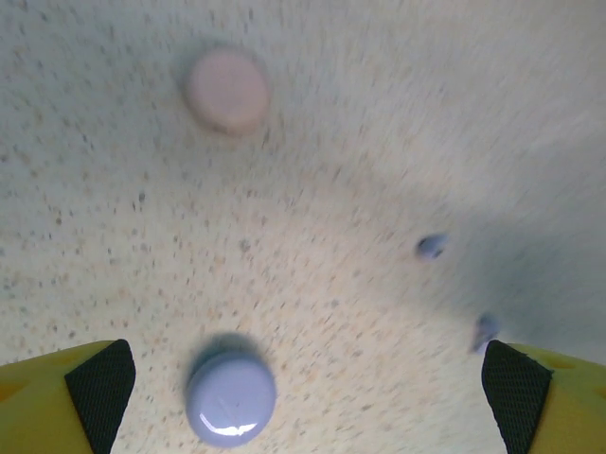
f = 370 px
Query: depth of point <332, 412>
(a) 0.24 meters
(b) 0.12 meters
Result: a
Query: Compare the depth of point <44, 320> and point <254, 267>; which is closer to the camera?
(a) point <44, 320>
(b) point <254, 267>
Result: a
Query: Which is nearest the camera out of point <465, 14> and point <153, 188>?
(a) point <153, 188>
(b) point <465, 14>
Result: a
Query: How far is point <162, 192> from me, looking through this camera?
(a) 0.34 meters
(b) 0.55 meters
(c) 0.90 meters
(d) 0.21 meters
Result: d
Query: Give the depth of point <234, 124> relative to the camera.
(a) 0.38 meters
(b) 0.21 meters
Result: b
